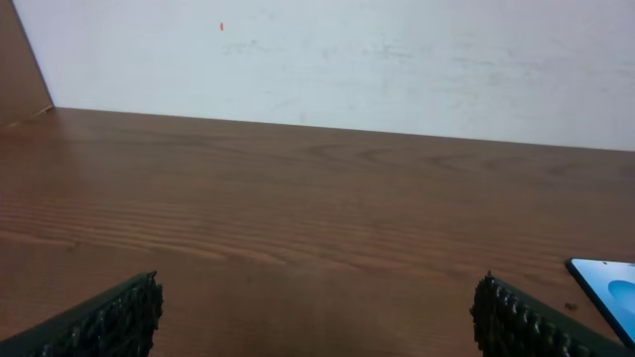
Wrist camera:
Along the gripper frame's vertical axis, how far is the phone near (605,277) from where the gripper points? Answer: Down by 15.6cm.
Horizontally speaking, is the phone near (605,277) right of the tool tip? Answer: Yes.
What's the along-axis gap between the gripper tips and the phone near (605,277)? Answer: Roughly 17.3cm.
